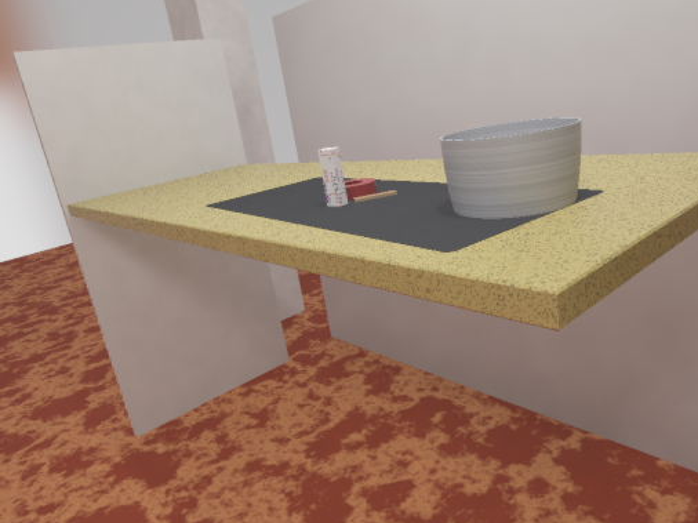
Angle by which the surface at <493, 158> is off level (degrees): 88 deg
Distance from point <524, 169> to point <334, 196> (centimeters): 28.9 cm
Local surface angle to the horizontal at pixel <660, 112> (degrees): 90 deg
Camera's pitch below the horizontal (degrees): 17 deg
